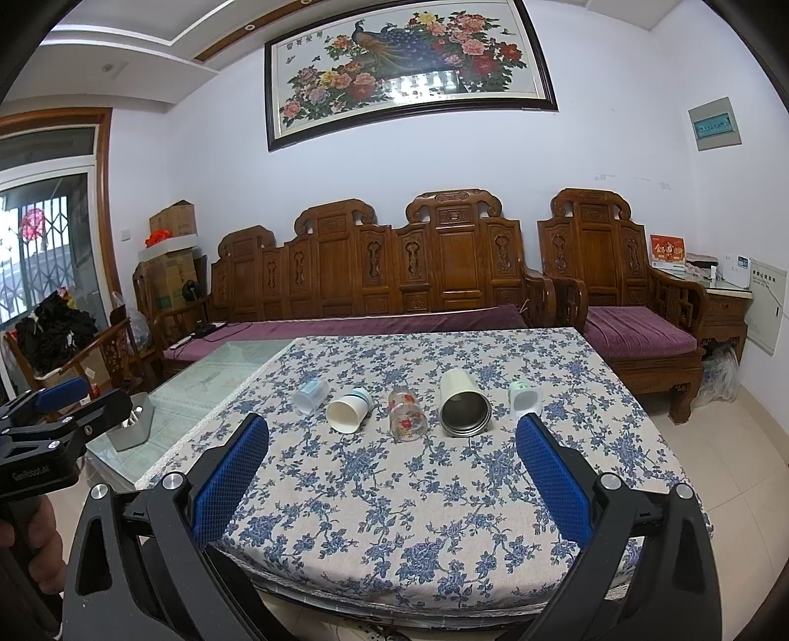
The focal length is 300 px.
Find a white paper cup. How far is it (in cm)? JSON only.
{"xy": [346, 412], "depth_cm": 54.6}
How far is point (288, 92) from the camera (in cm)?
147.1
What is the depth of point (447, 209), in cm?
153.8
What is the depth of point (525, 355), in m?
0.760
